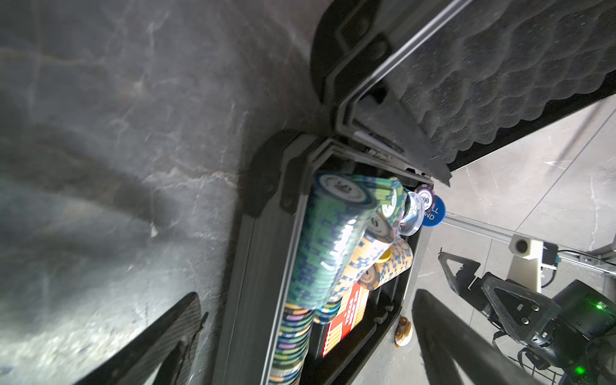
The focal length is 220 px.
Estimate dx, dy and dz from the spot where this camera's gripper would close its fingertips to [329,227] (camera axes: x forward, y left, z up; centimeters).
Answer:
(0.7, -1.1, 3.2)

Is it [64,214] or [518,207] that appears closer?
[64,214]

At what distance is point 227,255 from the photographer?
13.4 centimetres

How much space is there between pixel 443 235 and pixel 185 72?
3.190 feet

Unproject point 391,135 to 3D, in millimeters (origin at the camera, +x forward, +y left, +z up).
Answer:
(131, -52, 29)

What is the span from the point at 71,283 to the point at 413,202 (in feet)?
0.915

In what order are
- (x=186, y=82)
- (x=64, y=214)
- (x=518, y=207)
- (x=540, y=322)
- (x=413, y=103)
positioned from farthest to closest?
1. (x=518, y=207)
2. (x=540, y=322)
3. (x=413, y=103)
4. (x=186, y=82)
5. (x=64, y=214)

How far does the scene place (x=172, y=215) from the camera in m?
0.105

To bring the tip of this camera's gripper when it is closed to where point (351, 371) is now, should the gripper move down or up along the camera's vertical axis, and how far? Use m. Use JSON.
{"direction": "down", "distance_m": 0.135}

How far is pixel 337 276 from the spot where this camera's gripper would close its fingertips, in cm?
2.9

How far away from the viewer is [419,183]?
29.5cm

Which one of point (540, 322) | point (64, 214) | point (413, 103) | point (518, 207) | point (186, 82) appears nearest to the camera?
point (64, 214)

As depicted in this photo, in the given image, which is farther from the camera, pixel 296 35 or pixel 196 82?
pixel 296 35

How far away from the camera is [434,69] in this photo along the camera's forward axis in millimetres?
114

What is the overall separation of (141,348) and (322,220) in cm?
7.6

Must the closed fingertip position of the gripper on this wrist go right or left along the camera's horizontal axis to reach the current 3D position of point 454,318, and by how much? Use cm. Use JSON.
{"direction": "right", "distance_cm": 5.1}

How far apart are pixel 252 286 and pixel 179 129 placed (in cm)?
8.2

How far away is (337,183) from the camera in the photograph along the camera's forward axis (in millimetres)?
113

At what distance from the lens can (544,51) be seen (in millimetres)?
130

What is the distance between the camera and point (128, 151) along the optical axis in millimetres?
87

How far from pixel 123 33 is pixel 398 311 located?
16.73 inches

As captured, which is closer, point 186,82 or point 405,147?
point 186,82

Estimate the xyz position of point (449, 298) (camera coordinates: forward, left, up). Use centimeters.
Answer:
(75.6, -50.5, -37.0)

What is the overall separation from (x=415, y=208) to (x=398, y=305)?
0.184 metres

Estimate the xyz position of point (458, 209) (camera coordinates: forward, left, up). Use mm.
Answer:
(755, -533, -77)

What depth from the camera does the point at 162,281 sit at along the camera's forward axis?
108mm

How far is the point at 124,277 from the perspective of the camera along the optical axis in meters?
0.095
